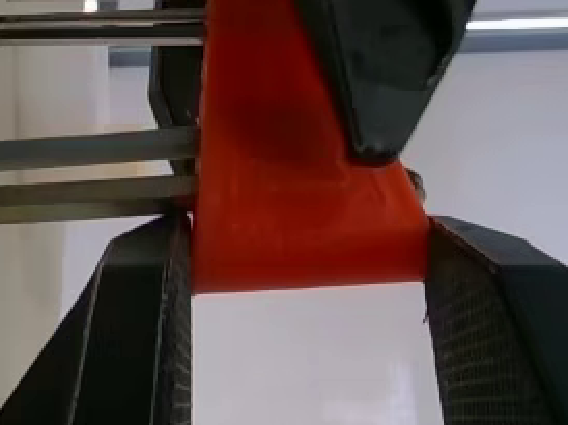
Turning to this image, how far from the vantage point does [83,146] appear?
109 millimetres

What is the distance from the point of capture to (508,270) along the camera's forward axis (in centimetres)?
7.9

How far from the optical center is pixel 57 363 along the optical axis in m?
0.068

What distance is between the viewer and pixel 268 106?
0.353 ft

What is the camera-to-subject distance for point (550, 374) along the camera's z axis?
69 mm

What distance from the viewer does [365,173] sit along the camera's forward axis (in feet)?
0.331

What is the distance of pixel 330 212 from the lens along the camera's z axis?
97 mm

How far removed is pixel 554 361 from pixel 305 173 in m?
0.040

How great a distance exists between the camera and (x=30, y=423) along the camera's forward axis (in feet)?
0.209

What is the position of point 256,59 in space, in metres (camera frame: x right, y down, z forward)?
(-0.004, -0.021, 0.114)

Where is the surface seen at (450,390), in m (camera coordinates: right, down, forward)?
(0.018, 0.019, 0.092)

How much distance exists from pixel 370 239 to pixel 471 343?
0.017 meters

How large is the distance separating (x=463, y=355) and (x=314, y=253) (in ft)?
0.064

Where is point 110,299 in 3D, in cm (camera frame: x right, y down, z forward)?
(-1.6, 0.8, 7.5)

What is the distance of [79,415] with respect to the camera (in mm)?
64

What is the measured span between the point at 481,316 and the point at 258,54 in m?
0.051
